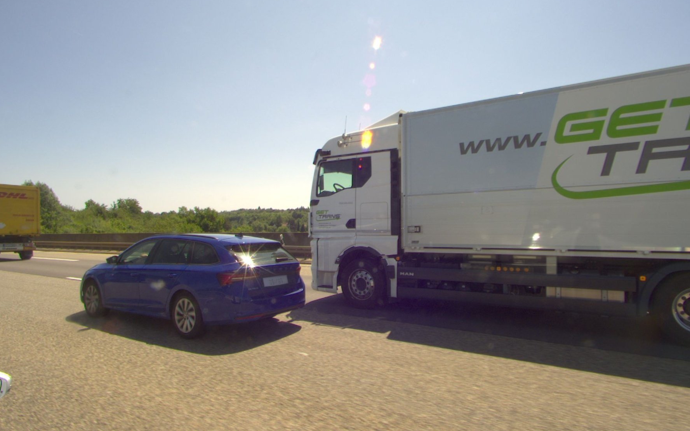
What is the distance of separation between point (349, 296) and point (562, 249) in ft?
15.7

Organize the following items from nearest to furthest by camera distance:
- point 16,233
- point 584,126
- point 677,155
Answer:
point 677,155 < point 584,126 < point 16,233

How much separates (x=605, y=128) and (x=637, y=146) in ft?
1.53

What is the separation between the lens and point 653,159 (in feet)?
17.0

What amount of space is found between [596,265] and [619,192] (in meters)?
1.14

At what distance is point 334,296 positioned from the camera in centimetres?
885

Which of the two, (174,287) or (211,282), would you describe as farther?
(174,287)

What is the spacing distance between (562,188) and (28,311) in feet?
31.7

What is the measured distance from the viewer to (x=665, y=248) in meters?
5.04

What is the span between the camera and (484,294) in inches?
271

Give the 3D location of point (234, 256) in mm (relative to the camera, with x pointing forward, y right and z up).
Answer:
(5242, -1516, -542)

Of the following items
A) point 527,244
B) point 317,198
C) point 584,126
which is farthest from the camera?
point 317,198

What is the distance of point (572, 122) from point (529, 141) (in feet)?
2.00

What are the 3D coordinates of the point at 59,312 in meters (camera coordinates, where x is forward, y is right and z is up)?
(7.15, -5.36, -1.75)

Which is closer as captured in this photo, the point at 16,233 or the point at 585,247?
the point at 585,247

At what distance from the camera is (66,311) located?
7272mm

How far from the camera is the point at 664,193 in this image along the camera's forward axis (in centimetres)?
511

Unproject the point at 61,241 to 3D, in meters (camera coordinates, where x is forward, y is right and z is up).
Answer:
(32.64, -24.12, -2.15)

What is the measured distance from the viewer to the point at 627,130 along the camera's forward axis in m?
5.35

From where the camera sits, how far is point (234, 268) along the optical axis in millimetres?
5124

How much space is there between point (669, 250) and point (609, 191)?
3.39 ft

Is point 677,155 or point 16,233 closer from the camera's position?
point 677,155

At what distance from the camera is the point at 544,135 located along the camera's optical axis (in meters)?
5.89
